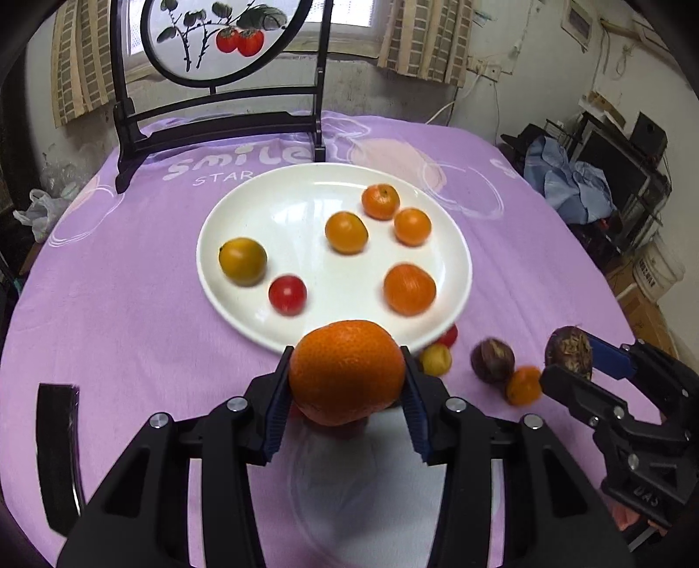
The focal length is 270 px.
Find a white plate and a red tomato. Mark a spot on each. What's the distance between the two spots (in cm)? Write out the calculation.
White plate: pixel (305, 184), depth ≈ 30.5 cm
Red tomato: pixel (287, 294), depth ≈ 19.3 cm
Difference across the image ≈ 13.0 cm
Depth difference = 30.5 - 19.3 = 11.2 cm
Total distance = sqrt(difference across the image^2 + depth difference^2) = sqrt(13.0^2 + 11.2^2) = 17.2 cm
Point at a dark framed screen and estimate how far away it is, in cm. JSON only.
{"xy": [218, 79], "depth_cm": 28.0}
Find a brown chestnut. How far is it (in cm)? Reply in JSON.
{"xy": [491, 360], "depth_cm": 19.2}
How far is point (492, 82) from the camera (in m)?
0.813
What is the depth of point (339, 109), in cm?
90.6
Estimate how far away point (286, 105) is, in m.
0.848
